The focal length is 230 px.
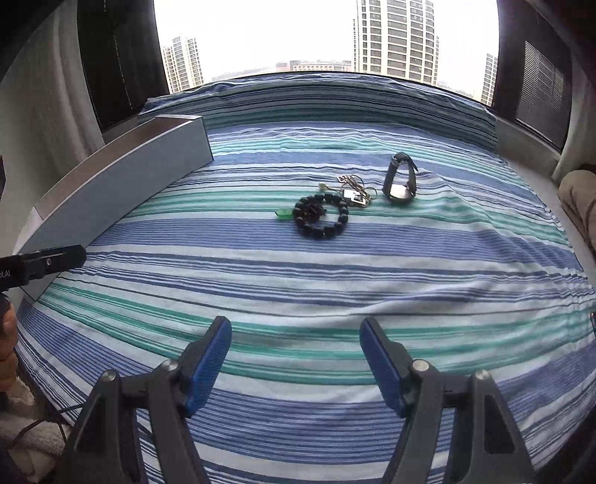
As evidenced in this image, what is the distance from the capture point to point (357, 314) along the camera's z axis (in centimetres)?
19.0

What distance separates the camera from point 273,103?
53.1cm

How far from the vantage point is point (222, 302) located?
212mm

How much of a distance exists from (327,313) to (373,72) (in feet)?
2.595

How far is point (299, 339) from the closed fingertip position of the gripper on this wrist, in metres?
0.063

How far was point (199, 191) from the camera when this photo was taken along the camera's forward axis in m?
0.344

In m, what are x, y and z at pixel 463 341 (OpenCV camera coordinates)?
(0.158, 0.079, 0.161)

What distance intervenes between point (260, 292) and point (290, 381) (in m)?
0.090

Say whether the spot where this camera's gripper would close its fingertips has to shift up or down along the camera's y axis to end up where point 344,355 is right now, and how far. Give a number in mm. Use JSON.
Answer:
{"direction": "down", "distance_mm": 43}

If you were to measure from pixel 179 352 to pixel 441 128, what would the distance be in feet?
2.511

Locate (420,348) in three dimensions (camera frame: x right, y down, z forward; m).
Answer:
(0.109, 0.079, 0.166)

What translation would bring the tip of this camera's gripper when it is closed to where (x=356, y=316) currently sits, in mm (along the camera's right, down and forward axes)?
(52, 15, 60)

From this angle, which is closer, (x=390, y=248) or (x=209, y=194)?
(x=390, y=248)

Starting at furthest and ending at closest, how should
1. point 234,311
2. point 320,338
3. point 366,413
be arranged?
point 234,311 > point 320,338 > point 366,413

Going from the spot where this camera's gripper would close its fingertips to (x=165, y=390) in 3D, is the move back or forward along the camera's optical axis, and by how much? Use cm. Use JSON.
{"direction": "back", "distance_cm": 7.0}

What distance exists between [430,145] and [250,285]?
20.38 inches

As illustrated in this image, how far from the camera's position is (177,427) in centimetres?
4.5

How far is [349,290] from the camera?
0.211 m

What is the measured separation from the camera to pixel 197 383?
70 mm

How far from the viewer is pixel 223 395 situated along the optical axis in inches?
6.07

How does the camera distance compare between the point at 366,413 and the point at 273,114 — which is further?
the point at 273,114

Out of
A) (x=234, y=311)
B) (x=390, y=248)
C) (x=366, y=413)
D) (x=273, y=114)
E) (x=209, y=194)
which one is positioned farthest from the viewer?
(x=273, y=114)

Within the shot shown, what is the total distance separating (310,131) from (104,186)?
0.448m

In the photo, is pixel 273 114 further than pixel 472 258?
Yes

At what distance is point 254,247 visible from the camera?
255 millimetres

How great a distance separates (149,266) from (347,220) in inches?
9.94

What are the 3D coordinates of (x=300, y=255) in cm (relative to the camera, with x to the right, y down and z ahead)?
(0.6, -0.2, 24.2)
